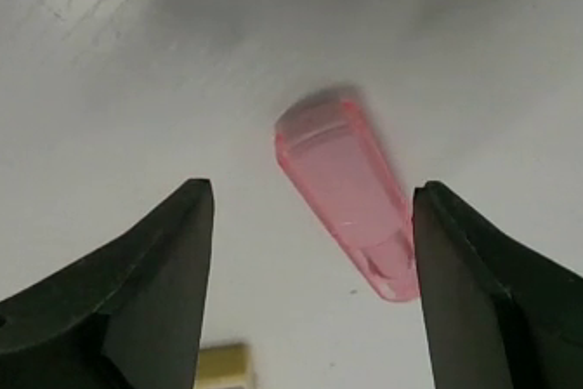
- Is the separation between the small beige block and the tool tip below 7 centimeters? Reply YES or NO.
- NO
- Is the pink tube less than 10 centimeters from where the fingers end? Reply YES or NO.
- YES
